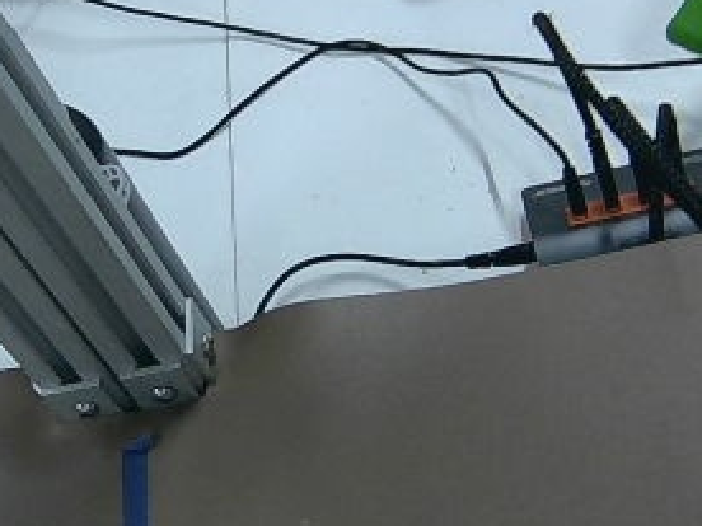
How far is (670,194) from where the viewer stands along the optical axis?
0.530 m

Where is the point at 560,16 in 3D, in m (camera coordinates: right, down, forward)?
(0.120, -0.143, 0.691)

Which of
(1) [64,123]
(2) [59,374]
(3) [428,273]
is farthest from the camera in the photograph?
(3) [428,273]

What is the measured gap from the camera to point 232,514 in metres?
0.441

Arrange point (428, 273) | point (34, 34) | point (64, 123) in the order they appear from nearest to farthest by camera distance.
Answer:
point (64, 123), point (428, 273), point (34, 34)

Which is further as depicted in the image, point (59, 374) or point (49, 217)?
point (59, 374)

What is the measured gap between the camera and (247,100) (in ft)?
2.350

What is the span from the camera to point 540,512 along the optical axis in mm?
417

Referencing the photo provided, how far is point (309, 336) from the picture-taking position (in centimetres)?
47.5

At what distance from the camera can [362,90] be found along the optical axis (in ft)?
2.289

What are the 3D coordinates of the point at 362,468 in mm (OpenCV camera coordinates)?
(3, 75, 440)

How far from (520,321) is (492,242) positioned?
15.7cm

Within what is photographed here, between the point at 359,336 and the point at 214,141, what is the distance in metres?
0.268

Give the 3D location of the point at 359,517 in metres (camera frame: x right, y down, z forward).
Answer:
(0.002, 0.090, 0.430)

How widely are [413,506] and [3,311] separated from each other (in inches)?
6.36

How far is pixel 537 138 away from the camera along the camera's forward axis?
0.645 m

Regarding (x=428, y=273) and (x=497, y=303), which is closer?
(x=497, y=303)

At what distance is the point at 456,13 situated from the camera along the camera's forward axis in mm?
714

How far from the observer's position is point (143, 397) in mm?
467

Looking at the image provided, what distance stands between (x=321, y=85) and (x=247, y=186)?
8.2 centimetres

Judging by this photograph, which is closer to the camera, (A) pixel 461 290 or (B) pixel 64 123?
(B) pixel 64 123

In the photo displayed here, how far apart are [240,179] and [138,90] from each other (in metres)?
0.117

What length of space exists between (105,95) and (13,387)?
307mm
